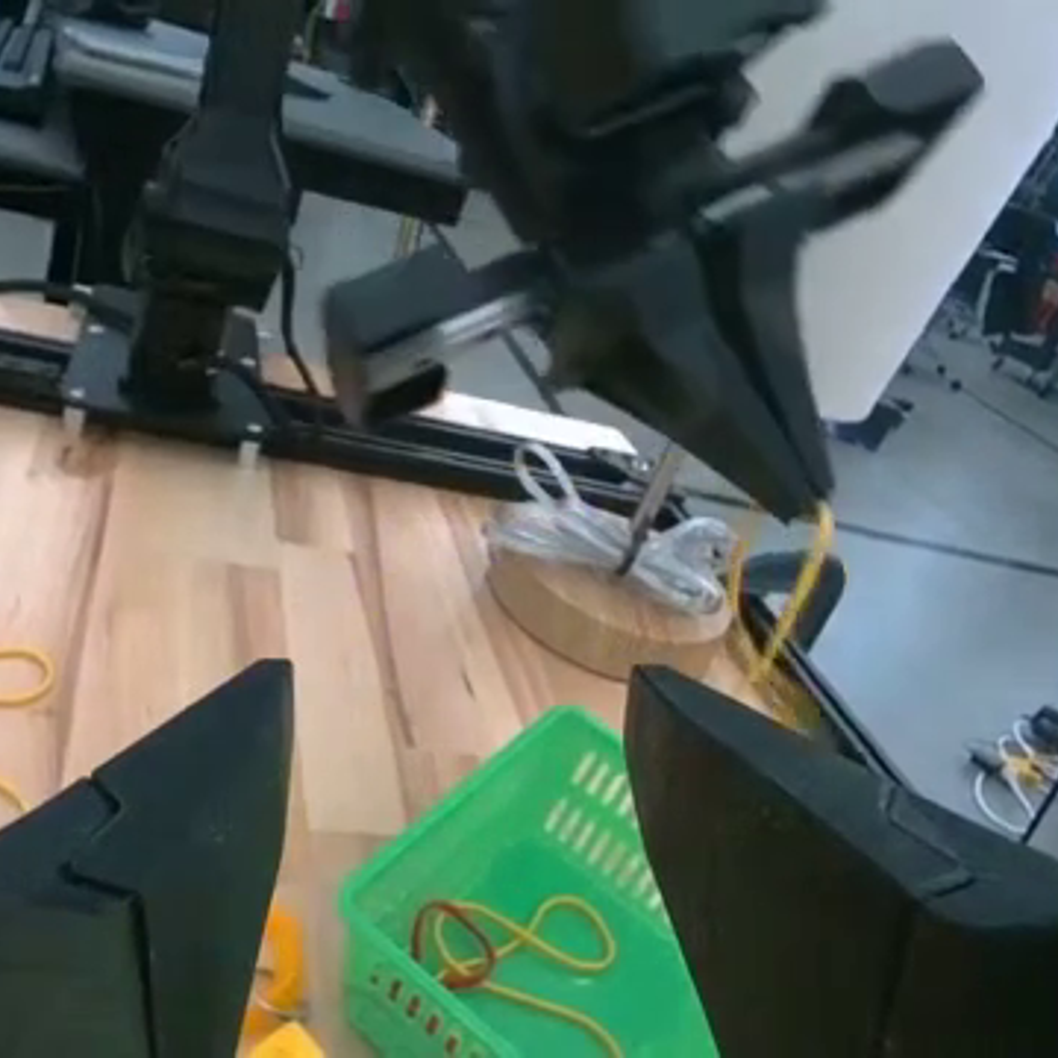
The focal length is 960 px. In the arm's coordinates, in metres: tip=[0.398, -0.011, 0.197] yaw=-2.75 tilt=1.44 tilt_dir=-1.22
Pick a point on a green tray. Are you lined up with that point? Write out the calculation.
Green tray: at (524, 839)
Spot straight below the gripper: below the image
Offset right in the image ≈ 0.104 m
Offset up in the image ≈ 0.195 m
Image right, in the arm's axes = (cos(yaw), sin(yaw)) = (cos(-2.75), sin(-2.75)) = (-0.924, -0.382)
Image up, in the arm's axes = (-sin(yaw), cos(yaw)) = (0.382, -0.924)
Move = offset right * image right + offset up * image up = 0.104 * (-0.924, -0.382) + 0.195 * (0.382, -0.924) = (-0.022, -0.220) m
New position = tip + move = (0.398, -0.011) + (-0.022, -0.220) = (0.376, -0.231) m
Distance to move = sqrt((-0.022)^2 + (-0.220)^2) = 0.221 m
Lined up (within 0.02 m)? 0.221 >= 0.02, so no
